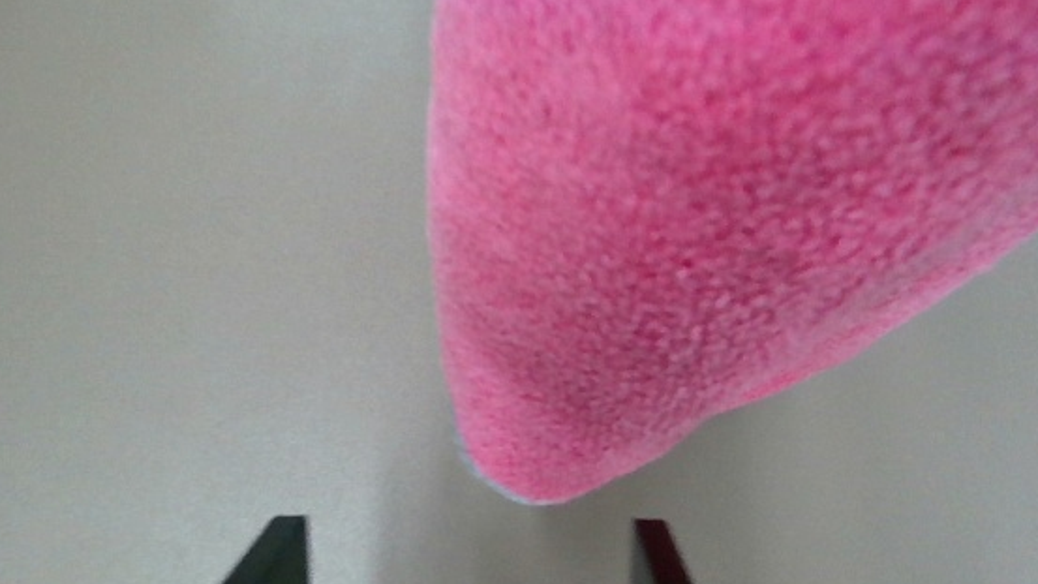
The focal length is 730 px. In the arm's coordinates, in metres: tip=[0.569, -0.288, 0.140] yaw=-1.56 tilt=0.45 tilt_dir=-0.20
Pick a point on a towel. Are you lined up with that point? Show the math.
Towel: at (770, 64)
Where the gripper would land: (458, 543)
Offset right in the image ~ 0.031 m
Offset up in the image ~ 0.052 m
Image right, in the arm's axes = (cos(yaw), sin(yaw)) = (cos(-1.56), sin(-1.56)) = (0.011, -1.000)
Image up, in the arm's axes = (-sin(yaw), cos(yaw)) = (1.000, 0.011)
Move = offset right * image right + offset up * image up = 0.031 * (0.011, -1.000) + 0.052 * (1.000, 0.011) = (0.052, -0.030) m
Goal = tip + move = (0.569, -0.288) + (0.052, -0.030) = (0.621, -0.318) m
Distance to move = sqrt(0.052**2 + (-0.030)**2) = 0.060 m
Lined up (within 0.02 m)? 0.060 >= 0.02, so no
